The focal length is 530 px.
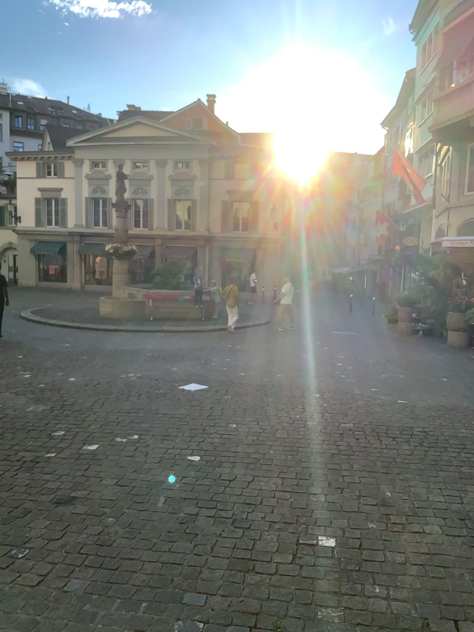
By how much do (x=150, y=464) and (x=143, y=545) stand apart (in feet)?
3.70

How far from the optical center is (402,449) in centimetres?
413

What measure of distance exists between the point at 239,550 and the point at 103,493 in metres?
1.06

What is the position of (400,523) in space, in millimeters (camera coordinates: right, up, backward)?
(906, -1185, -2926)

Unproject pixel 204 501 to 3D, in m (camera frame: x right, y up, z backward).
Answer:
(-0.19, -1.15, -3.17)

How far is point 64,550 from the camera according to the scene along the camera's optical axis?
261cm

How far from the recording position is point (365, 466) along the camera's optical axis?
377cm

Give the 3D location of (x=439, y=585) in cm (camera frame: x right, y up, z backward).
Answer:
(90, -123, -235)

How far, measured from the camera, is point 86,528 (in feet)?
9.28

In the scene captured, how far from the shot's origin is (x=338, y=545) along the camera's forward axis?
2672mm

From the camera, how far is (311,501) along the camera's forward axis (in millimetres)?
3188

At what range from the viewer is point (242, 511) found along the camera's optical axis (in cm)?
304

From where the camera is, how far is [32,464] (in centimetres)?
377

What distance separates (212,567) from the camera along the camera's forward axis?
2463 mm
